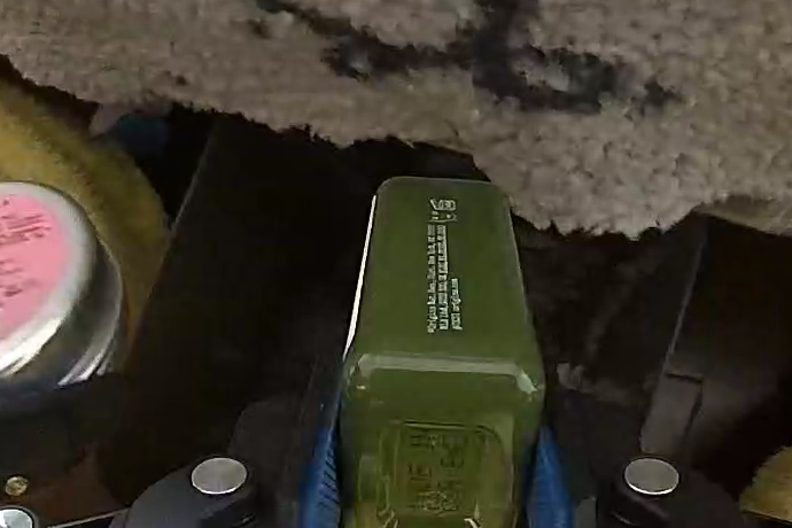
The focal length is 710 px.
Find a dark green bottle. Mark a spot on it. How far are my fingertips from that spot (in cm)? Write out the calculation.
Where the fingertips would meet: at (431, 366), depth ~ 12.9 cm
Dark green bottle: at (442, 362), depth ~ 8.6 cm
Forward = object depth - fingertip depth = 8.6 - 12.9 = -4.3 cm
Right of the fingertips ~ 0.1 cm
Down from the fingertips ~ -1.3 cm
Total distance = sqrt(forward**2 + right**2 + down**2) = sqrt((-4.3)**2 + 0.1**2 + (-1.3)**2) = 4.5 cm
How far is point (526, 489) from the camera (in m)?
0.091
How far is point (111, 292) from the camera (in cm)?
14.8
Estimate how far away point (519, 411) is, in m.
0.086
